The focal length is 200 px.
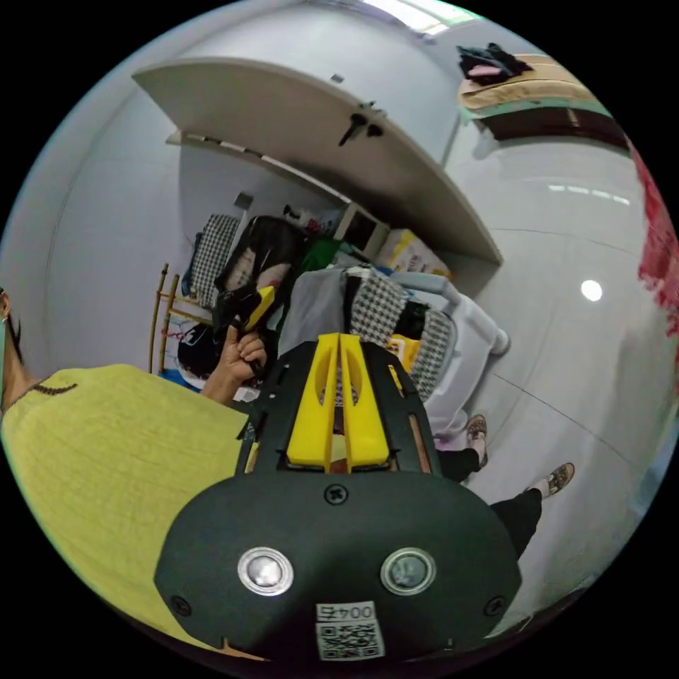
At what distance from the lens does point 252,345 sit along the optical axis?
353 millimetres

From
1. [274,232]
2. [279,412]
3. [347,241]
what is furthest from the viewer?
[347,241]

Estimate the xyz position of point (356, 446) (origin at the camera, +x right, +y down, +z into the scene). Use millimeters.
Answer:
(6, 35, 64)

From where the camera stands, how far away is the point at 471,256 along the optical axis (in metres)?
0.892

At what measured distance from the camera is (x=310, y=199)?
3.191ft

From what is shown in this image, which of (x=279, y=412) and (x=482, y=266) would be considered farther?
(x=482, y=266)

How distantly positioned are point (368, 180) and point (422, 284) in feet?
2.025

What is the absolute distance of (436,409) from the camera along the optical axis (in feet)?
1.755

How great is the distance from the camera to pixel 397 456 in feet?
0.197

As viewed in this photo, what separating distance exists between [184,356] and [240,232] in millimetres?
583

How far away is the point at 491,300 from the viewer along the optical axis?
77.2 cm

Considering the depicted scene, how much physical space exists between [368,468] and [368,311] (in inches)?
16.38

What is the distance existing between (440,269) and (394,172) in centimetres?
57.5

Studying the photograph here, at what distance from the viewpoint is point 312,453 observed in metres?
0.061

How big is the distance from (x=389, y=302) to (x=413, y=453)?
17.61 inches

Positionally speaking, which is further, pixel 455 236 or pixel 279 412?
pixel 455 236

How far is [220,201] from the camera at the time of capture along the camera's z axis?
0.813m

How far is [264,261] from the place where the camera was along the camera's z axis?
27.43 inches

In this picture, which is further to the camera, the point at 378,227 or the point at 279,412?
the point at 378,227

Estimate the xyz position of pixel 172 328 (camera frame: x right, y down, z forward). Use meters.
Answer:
(-0.815, -0.084, 0.752)

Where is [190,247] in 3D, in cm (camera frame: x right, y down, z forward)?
(-85.1, -56.0, 85.0)

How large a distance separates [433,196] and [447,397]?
2.428 ft

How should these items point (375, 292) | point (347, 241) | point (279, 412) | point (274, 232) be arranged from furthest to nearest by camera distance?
point (347, 241)
point (274, 232)
point (375, 292)
point (279, 412)
